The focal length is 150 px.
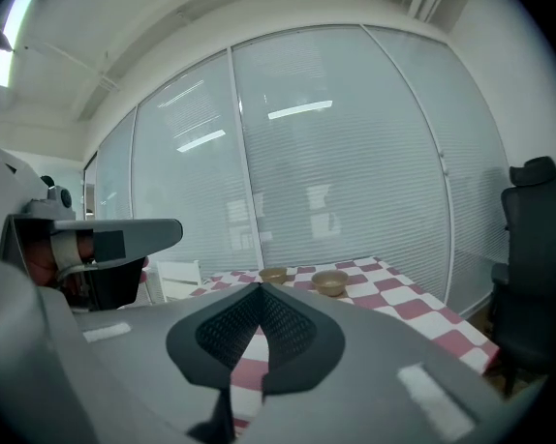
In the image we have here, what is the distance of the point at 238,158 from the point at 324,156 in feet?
1.409

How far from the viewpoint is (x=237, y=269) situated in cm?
75.4

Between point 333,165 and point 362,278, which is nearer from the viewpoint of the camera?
point 362,278

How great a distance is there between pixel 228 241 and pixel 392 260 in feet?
2.745

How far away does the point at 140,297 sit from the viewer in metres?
0.924

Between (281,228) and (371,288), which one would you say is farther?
(281,228)

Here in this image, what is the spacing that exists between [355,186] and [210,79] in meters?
1.141

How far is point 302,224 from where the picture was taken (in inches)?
26.94

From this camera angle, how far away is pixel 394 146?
1.852 feet

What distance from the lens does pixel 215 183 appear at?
0.732 metres

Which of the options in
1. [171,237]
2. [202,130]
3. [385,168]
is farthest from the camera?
[202,130]

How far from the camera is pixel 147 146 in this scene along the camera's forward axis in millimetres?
797

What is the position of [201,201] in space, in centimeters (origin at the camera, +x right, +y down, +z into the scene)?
(-42.7, -11.2, 75.5)

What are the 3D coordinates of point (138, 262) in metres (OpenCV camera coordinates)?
(-0.150, 0.047, 0.117)

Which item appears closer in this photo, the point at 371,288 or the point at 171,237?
the point at 171,237

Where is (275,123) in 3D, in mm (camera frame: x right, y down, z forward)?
(-5, -503, 656)

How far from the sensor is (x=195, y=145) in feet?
2.402

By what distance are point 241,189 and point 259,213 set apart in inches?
6.04

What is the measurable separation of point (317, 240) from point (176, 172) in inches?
35.84

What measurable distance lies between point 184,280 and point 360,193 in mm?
984

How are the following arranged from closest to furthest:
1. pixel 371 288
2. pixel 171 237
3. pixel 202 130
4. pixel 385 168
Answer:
pixel 171 237 < pixel 371 288 < pixel 385 168 < pixel 202 130

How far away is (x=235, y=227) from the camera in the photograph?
2.423ft

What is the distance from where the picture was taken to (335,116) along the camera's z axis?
0.602 meters
